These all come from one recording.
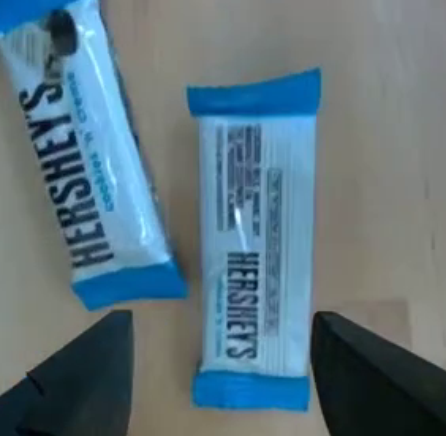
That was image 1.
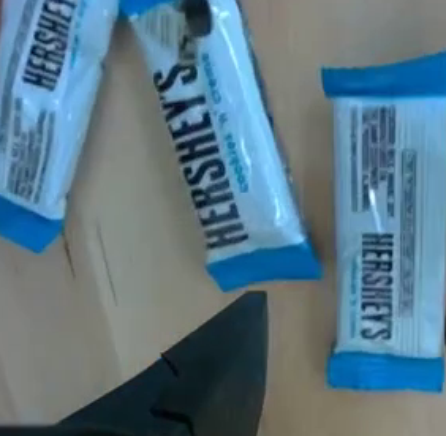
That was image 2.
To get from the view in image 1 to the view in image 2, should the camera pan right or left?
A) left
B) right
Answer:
A
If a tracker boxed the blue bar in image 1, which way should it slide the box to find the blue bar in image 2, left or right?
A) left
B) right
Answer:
B
